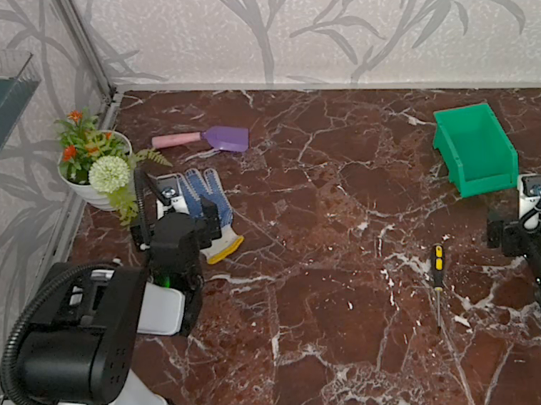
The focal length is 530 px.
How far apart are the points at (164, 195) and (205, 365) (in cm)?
28.8
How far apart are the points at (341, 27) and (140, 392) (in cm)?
80.9
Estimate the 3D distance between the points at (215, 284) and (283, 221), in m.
0.17
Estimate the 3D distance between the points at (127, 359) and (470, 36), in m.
0.95
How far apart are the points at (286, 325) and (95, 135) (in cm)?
45.9
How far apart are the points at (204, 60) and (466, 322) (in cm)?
78.9
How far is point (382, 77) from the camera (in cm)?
126.3
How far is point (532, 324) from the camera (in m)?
0.88
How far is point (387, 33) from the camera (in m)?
1.17
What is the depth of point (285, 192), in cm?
105.5
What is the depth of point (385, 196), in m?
1.05
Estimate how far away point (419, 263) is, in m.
0.96
